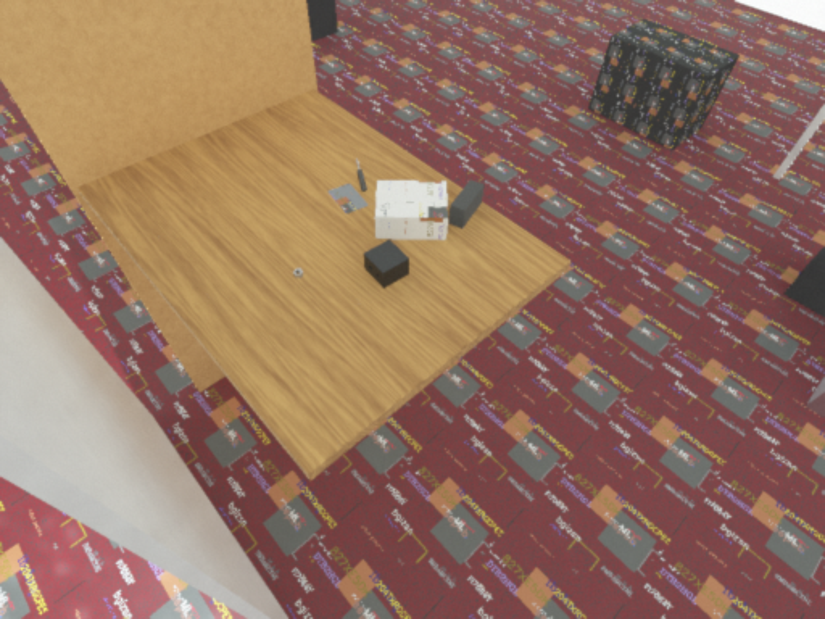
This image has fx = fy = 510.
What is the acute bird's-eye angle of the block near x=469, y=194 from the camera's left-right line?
61 degrees.

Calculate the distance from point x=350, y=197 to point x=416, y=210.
18 centimeters.

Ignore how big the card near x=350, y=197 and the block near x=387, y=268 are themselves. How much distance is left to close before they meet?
15 centimeters.

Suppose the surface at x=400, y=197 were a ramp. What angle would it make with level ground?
0 degrees.

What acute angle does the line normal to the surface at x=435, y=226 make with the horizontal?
1 degree.

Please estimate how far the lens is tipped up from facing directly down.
38 degrees.

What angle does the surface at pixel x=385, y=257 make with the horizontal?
0 degrees.

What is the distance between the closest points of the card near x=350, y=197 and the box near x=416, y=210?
2 centimeters.

